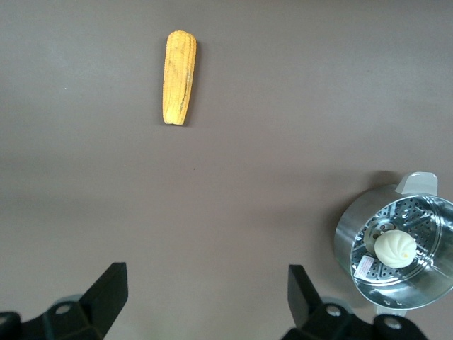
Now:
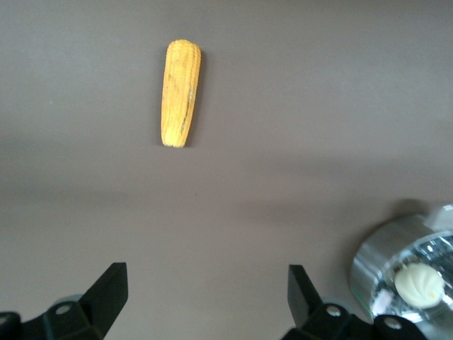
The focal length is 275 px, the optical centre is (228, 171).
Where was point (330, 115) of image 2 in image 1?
[310, 96]
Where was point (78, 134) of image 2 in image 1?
[89, 116]
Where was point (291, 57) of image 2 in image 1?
[275, 46]
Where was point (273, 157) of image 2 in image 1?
[262, 134]
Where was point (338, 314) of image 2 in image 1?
on the gripper
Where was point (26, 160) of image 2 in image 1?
[43, 140]
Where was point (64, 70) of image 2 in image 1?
[77, 59]
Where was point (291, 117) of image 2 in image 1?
[276, 98]
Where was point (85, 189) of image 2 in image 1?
[95, 166]
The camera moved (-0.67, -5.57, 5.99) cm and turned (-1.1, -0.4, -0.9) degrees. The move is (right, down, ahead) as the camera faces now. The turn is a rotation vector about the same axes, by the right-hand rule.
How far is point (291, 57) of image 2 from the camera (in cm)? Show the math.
Match in image 1: (275, 46)
Lens distortion: small
Without the rotation = (275, 46) rotated by (1.1, 0.4, 0.9) degrees = (279, 40)
Shift in y = 40 − 57 = -17 px
Pixels from centre = 40 − 171 = -131 px
Depth = (focal length × move down − pixels from centre × move ahead) / shift = (275 × (-5.57) − (-131) × 5.99) / (-17) = (-1531.75 − (-784.69)) / (-17) = -747.06 / (-17) = 43.9 cm
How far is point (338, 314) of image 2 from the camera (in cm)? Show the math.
Match in image 1: it moves with the camera, so can't triangulate
Estimated depth ≈ 10.1 cm
